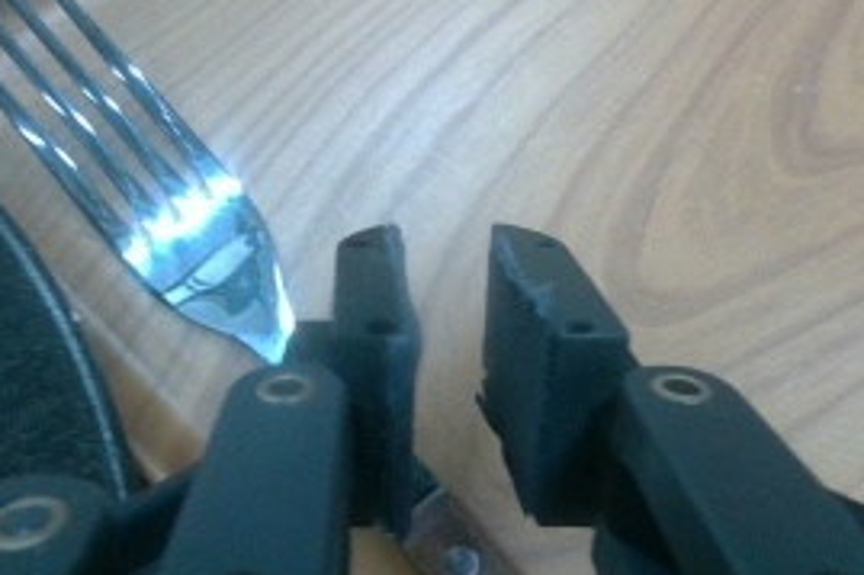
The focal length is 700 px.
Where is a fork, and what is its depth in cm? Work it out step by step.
Location: (165, 200)
Endpoints: (80, 211), (185, 121)
Size in pixels = √((185 - 80)² + (211 - 121)²) = 138 px
True size ≈ 2.4 cm
Depth = focal length × true size / size in pixels = 700 × 2.4 / 138 = 12.2 cm
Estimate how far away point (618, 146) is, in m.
0.13
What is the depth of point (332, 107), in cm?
12.9
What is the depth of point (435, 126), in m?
0.13
